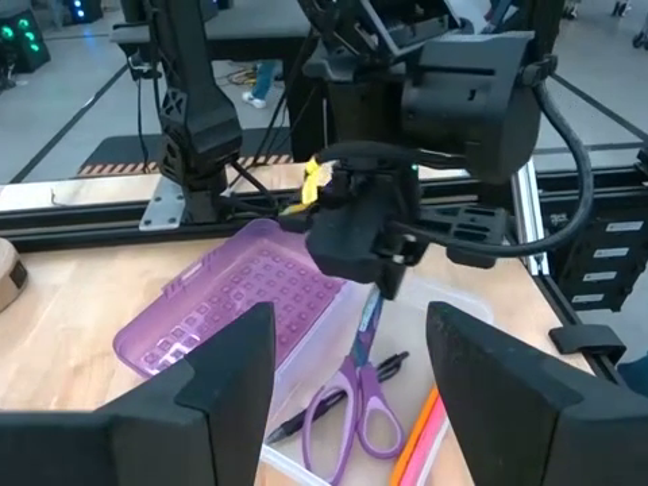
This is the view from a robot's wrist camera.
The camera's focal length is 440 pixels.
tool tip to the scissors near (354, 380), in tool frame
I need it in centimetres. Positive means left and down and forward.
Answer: [-2.1, 16.2, 19.3]
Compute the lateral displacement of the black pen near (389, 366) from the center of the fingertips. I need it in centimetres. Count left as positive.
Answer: -5.4
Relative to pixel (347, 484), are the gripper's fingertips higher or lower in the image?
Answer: higher
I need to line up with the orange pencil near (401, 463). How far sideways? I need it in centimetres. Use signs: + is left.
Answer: -5.2
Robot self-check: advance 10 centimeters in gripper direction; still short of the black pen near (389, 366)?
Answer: yes
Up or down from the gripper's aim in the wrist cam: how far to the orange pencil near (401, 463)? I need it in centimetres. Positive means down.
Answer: 19.7
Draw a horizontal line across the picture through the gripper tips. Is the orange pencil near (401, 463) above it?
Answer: no
